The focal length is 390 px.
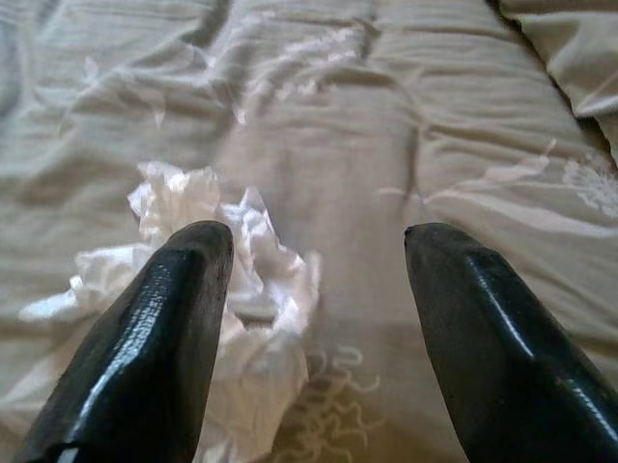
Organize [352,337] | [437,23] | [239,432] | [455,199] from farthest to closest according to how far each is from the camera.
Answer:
[437,23] > [455,199] > [352,337] > [239,432]

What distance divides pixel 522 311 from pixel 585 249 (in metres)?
0.21

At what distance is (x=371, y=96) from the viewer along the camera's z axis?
11.63 inches

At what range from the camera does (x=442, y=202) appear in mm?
247

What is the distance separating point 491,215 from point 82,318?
0.23 metres

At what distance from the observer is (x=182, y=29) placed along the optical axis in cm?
31.5

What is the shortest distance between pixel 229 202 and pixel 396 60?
0.650 feet

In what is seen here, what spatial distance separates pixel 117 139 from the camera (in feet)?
0.79

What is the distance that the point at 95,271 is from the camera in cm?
16.6

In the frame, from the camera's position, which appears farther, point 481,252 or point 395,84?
point 395,84

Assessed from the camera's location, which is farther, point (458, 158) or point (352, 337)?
point (458, 158)

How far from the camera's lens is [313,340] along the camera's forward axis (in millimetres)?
193

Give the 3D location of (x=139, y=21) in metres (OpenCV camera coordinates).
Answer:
(-0.139, -0.170, 0.315)

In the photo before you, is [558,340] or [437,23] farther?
[437,23]

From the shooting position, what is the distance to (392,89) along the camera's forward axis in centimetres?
30.3

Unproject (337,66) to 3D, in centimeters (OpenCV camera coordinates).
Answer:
(2.3, -13.1, 31.1)

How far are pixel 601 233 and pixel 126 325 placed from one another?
269mm

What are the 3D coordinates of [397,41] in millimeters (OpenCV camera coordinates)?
(78, -164, 337)

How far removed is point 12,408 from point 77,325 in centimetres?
4.0

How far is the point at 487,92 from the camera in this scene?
30.6 cm

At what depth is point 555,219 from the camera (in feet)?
0.78

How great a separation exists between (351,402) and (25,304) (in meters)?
0.16

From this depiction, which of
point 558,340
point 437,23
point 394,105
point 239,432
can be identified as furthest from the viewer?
point 437,23
